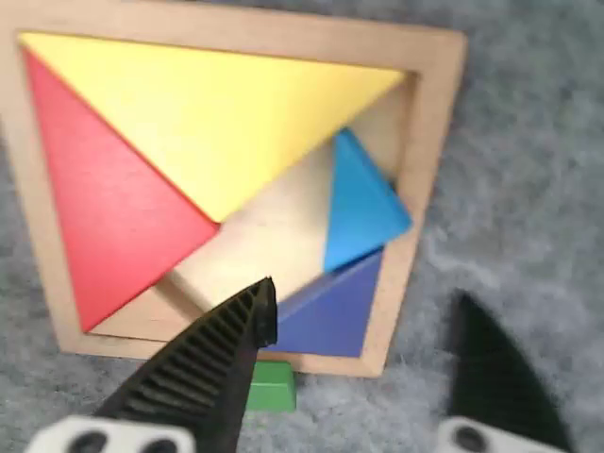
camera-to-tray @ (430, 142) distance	131 millimetres
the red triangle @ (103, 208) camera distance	146 millimetres
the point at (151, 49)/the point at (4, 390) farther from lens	the point at (4, 390)
